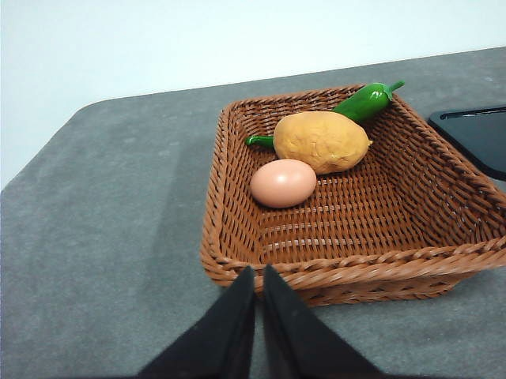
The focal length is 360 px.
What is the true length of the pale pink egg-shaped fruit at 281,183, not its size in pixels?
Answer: 58 mm
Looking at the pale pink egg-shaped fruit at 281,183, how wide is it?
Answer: 42 mm
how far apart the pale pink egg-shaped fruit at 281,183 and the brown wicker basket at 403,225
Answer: 105 mm
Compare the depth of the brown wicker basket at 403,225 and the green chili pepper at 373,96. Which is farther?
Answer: the green chili pepper
